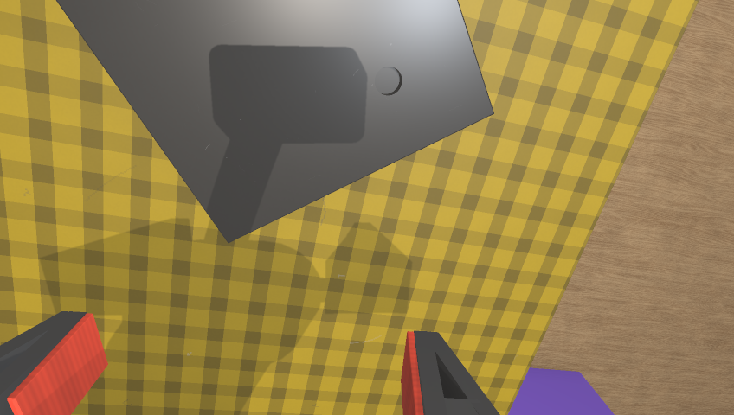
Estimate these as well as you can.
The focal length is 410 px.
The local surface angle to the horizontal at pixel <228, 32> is 0 deg.
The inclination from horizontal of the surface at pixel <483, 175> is 0 deg.
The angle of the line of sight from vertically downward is 24 deg.
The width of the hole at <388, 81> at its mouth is 0.9 cm.
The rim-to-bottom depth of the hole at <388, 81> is 0.4 cm.
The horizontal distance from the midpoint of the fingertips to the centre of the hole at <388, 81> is 6.1 cm.
